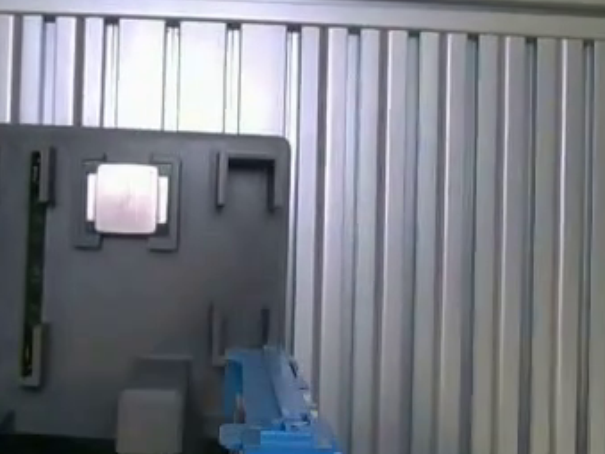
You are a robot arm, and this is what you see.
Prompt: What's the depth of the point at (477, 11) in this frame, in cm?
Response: It's about 48.0 cm away.

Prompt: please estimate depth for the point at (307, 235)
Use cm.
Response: Looks like 45.6 cm.

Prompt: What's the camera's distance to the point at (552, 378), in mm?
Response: The depth is 479 mm.

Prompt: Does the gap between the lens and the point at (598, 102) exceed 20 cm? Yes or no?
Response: yes

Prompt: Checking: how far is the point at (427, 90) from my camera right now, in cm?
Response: About 47.2 cm from the camera.

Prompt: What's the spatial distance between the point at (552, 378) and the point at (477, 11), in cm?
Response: Roughly 24.7 cm in a straight line.

